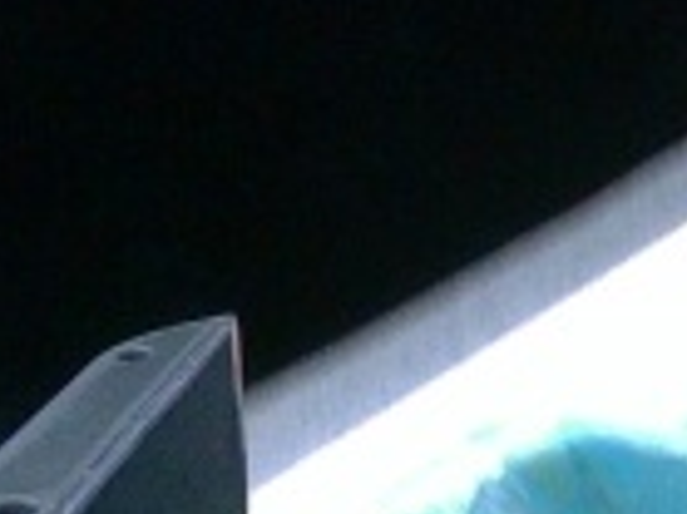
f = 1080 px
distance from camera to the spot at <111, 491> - 7.6 centimetres
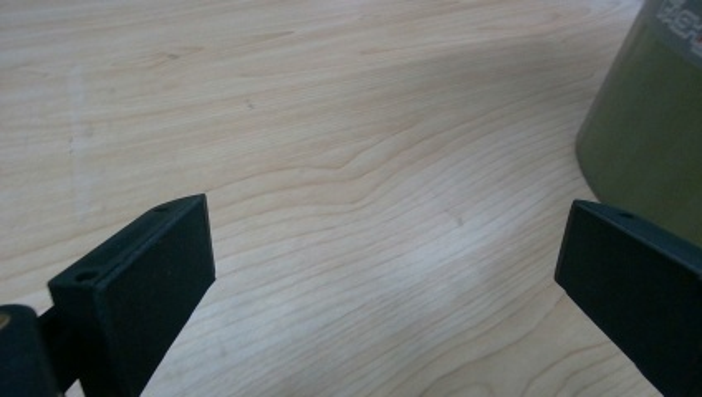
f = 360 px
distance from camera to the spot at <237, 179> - 18.2 centimetres
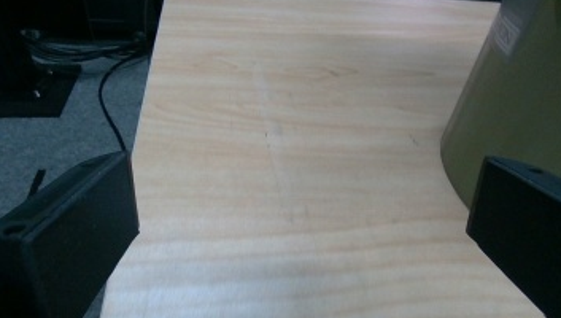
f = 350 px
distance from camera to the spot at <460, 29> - 38.8 centimetres
